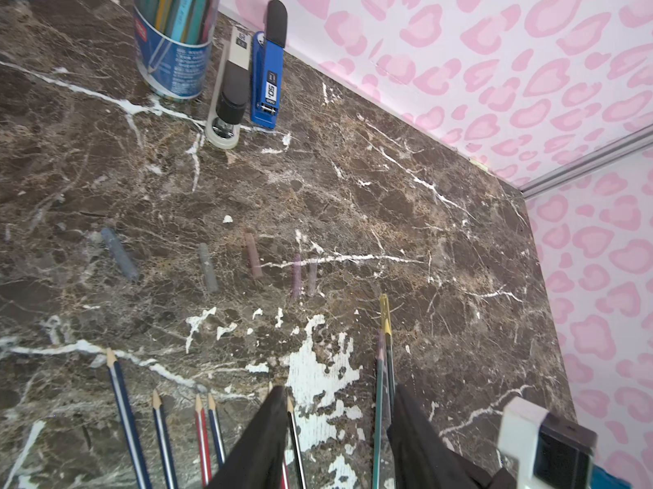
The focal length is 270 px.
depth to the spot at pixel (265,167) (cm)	35.3
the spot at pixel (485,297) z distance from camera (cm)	50.7
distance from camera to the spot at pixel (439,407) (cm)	37.8
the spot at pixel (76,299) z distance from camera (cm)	23.0
